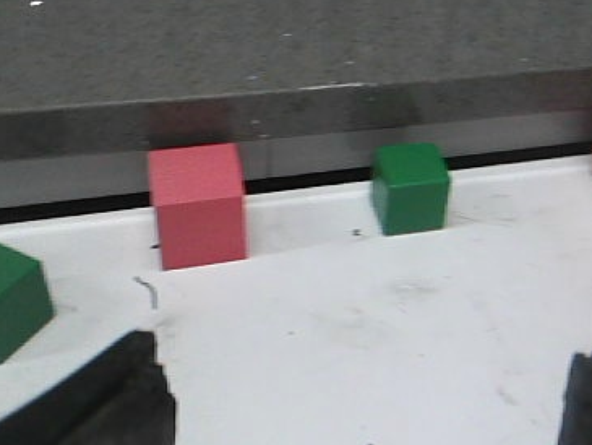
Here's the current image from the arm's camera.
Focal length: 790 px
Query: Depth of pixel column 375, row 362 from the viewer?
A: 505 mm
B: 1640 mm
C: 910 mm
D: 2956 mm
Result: A: 505 mm
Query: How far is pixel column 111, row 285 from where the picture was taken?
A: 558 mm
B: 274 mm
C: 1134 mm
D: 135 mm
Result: A: 558 mm
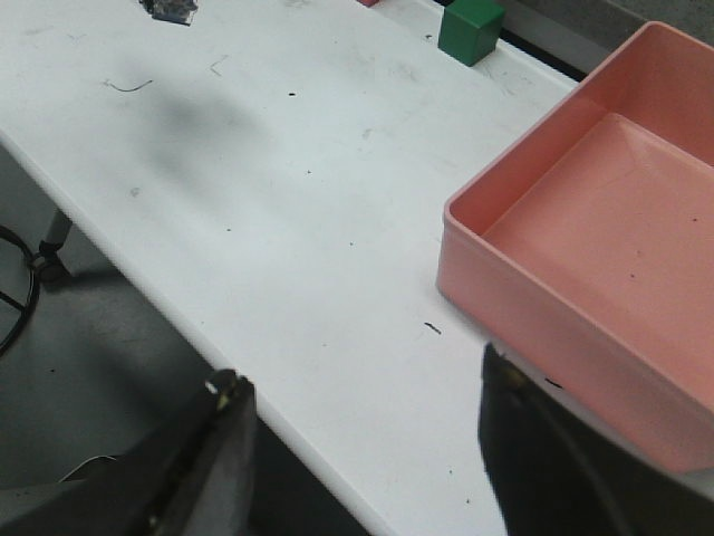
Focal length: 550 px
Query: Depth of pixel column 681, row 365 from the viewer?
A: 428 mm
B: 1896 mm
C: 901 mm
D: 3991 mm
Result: A: 428 mm
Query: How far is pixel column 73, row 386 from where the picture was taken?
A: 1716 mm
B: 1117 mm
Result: B: 1117 mm
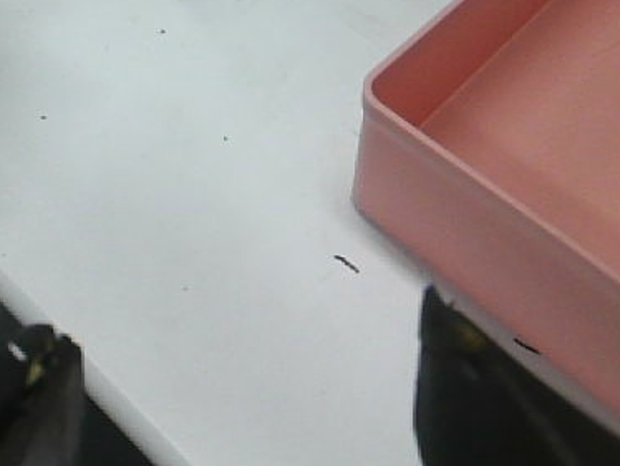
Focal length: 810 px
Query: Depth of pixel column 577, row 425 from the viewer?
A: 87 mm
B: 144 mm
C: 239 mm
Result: A: 87 mm
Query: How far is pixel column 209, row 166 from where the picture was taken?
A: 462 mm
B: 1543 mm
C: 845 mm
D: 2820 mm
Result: A: 462 mm
